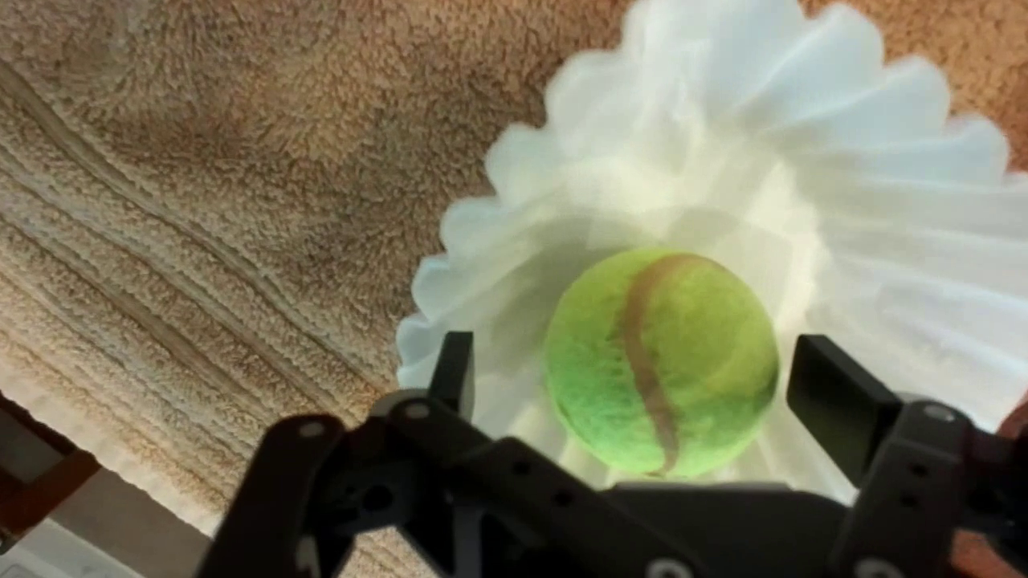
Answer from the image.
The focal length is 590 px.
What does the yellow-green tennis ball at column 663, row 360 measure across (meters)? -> 0.060
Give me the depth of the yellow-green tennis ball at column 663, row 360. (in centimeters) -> 14.4
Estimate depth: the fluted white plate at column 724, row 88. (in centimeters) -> 13.8
